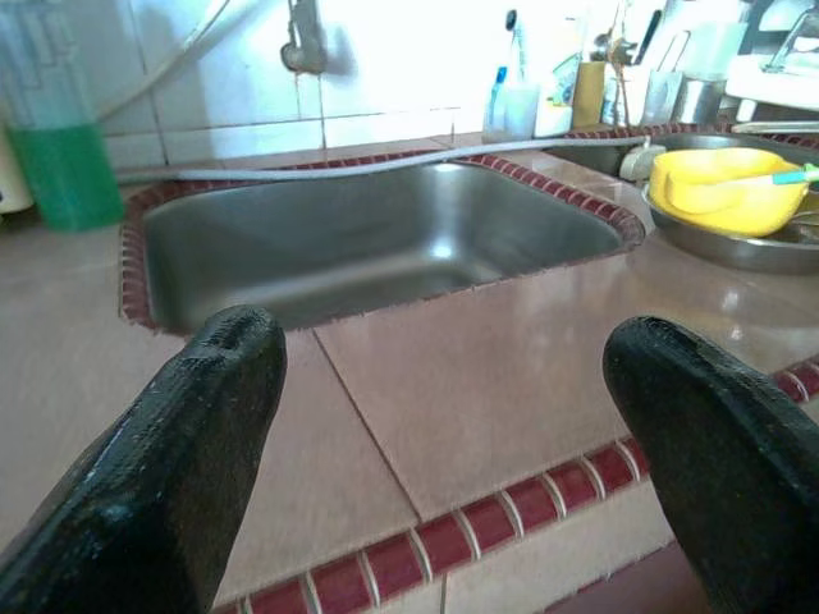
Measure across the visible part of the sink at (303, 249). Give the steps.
Real span ≈ 43.4 cm
Edges: (122, 265), (639, 221)
Span in pixels = √((639 - 122)² + (265 - 221)²) = 519 px
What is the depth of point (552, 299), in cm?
33.7
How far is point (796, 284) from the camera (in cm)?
36.3
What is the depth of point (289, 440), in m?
0.229
